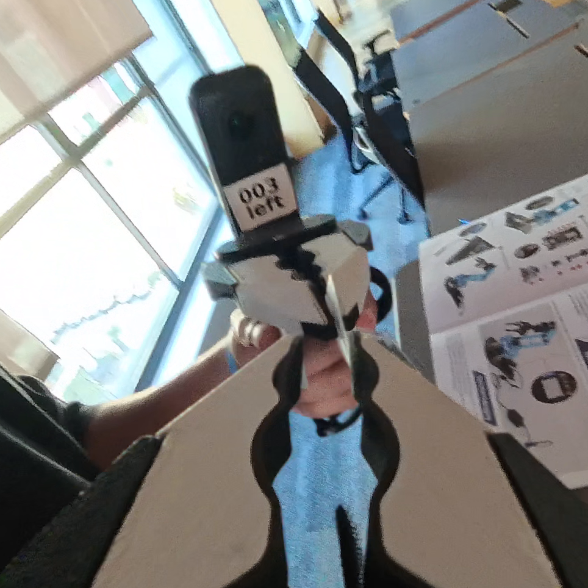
Where along the depth axis is the spot at <299, 405>, counting from the camera? Round it. Answer: roughly 0.3 meters
Find the depth of the spot at <509, 96>. Round it. Answer: roughly 1.7 meters
what is distance of the spot at <139, 257> to the camera
Round it. Answer: roughly 2.9 meters
What is the distance between the camera and the spot at <351, 162>? Round it. Answer: roughly 3.1 meters
How far does the camera sit from the spot at <401, 200>? Round it. Answer: roughly 3.3 meters
Find the distance between the spot at <224, 446> and the camera. Round it. Answer: roughly 0.1 meters
what's the real distance the spot at <509, 96> to the spot at <139, 257>
Round it. Answer: roughly 2.0 meters
how far the spot at <299, 405> from the spot at <401, 200>
Round it. Answer: roughly 3.1 meters
